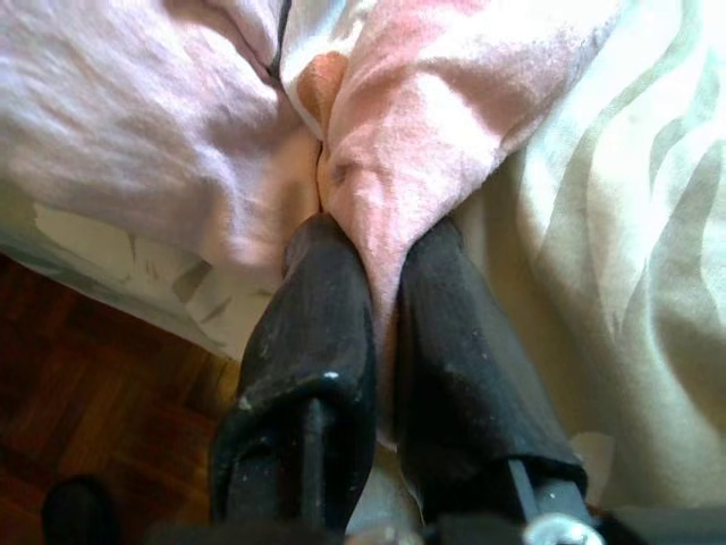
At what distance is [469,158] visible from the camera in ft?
0.239

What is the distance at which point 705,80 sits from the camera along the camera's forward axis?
101 mm

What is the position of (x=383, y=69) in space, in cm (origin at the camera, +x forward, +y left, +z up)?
(7.7, -0.4, 3.3)

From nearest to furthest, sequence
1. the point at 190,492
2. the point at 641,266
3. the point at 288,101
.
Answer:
the point at 641,266 < the point at 288,101 < the point at 190,492

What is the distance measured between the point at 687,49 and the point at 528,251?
0.216ft

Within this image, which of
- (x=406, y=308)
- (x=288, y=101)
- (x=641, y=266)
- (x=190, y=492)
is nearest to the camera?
(x=406, y=308)

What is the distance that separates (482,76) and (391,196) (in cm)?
2.8

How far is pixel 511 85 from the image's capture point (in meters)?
0.076

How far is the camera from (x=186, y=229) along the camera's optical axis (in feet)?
0.338

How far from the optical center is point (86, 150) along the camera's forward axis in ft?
0.276

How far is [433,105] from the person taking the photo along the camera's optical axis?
0.241 feet

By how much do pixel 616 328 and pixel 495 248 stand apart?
2.6cm

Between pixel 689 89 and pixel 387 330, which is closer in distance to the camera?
pixel 387 330

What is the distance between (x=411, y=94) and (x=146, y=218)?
2.53 inches

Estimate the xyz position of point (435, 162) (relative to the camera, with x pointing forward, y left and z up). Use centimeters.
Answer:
(7.0, -1.2, 1.6)

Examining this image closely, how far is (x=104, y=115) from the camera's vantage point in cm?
8.3

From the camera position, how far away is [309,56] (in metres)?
0.104

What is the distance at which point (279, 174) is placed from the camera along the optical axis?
10.5cm

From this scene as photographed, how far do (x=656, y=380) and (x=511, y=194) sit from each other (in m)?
0.041

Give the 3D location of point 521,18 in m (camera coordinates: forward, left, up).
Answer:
(0.076, -0.028, 0.042)

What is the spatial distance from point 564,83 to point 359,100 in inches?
1.44

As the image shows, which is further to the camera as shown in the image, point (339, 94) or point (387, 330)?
point (339, 94)

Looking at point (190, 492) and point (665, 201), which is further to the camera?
point (190, 492)
